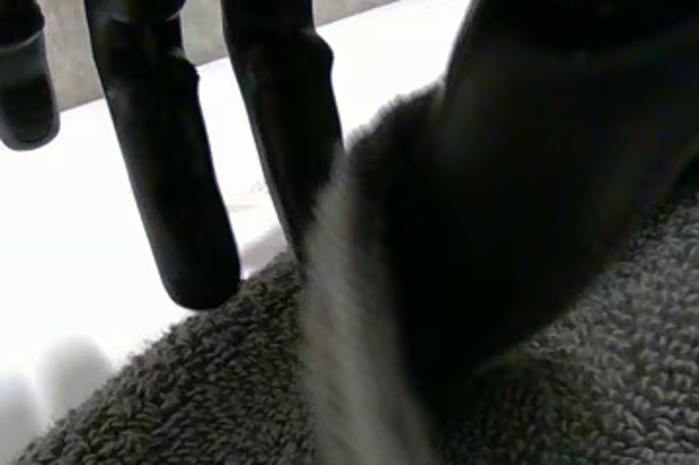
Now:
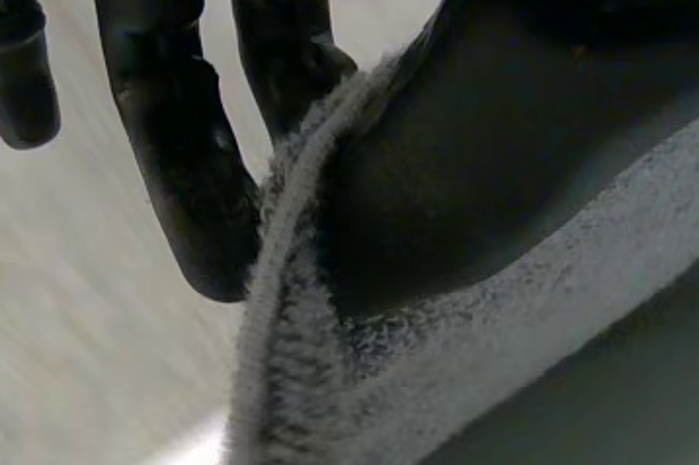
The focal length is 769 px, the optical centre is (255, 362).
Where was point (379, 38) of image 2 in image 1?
out of view
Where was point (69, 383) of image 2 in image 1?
out of view
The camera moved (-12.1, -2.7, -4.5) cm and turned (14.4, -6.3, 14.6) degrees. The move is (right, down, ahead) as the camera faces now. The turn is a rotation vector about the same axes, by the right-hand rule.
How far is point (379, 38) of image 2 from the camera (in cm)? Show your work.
Match in image 1: out of view, so can't triangulate
Estimated depth ≈ 76.5 cm
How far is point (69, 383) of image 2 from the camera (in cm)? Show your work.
Match in image 1: out of view, so can't triangulate
Estimated depth ≈ 67.6 cm
